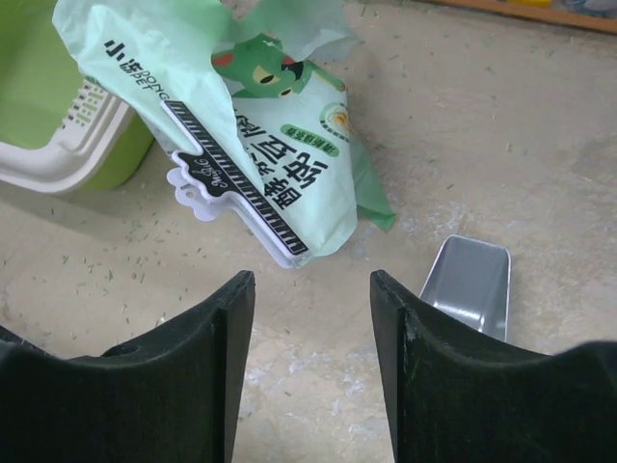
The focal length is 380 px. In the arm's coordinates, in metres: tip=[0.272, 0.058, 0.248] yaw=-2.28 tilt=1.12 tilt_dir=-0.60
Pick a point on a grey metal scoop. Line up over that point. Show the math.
Grey metal scoop: pixel (472, 285)
Going straight down, the gripper lands at: (372, 302)
Gap right in the picture ≈ 0.093 m
Gap up in the picture ≈ 0.013 m
Picture right, in the arm's axes = (cos(yaw), sin(yaw)) = (cos(-2.28), sin(-2.28)) = (-0.651, -0.759)
Picture up, in the arm's axes = (-sin(yaw), cos(yaw)) = (0.759, -0.651)
Move = gap right × picture right + gap up × picture up = 0.093 × (-0.651, -0.759) + 0.013 × (0.759, -0.651) = (-0.051, -0.079) m
Goal = tip + move = (0.272, 0.058) + (-0.051, -0.079) = (0.221, -0.021) m
Distance to move = √((-0.051)² + (-0.079)²) = 0.094 m
Already lined up (within 0.02 m)? 0.094 ≥ 0.02, so no
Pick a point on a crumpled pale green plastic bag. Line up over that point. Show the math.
Crumpled pale green plastic bag: pixel (289, 145)
Going straight down, the gripper lands at: (372, 302)
Gap right in the picture ≈ -0.046 m
Gap up in the picture ≈ 0.116 m
Picture right, in the arm's axes = (cos(yaw), sin(yaw)) = (cos(-2.28), sin(-2.28)) = (-0.651, -0.759)
Picture up, in the arm's axes = (-sin(yaw), cos(yaw)) = (0.759, -0.651)
Move = gap right × picture right + gap up × picture up = -0.046 × (-0.651, -0.759) + 0.116 × (0.759, -0.651) = (0.118, -0.041) m
Goal = tip + move = (0.272, 0.058) + (0.118, -0.041) = (0.390, 0.017) m
Distance to move = √(0.118² + (-0.041)²) = 0.125 m
Already lined up (within 0.02 m)? 0.125 ≥ 0.02, so no
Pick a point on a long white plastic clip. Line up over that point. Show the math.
Long white plastic clip: pixel (231, 188)
Going straight down, the gripper lands at: (372, 302)
Gap right in the picture ≈ -0.067 m
Gap up in the picture ≈ 0.064 m
Picture right, in the arm's axes = (cos(yaw), sin(yaw)) = (cos(-2.28), sin(-2.28)) = (-0.651, -0.759)
Picture up, in the arm's axes = (-sin(yaw), cos(yaw)) = (0.759, -0.651)
Move = gap right × picture right + gap up × picture up = -0.067 × (-0.651, -0.759) + 0.064 × (0.759, -0.651) = (0.092, 0.009) m
Goal = tip + move = (0.272, 0.058) + (0.092, 0.009) = (0.364, 0.067) m
Distance to move = √(0.092² + 0.009²) = 0.092 m
Already lined up (within 0.02 m)? 0.092 ≥ 0.02, so no
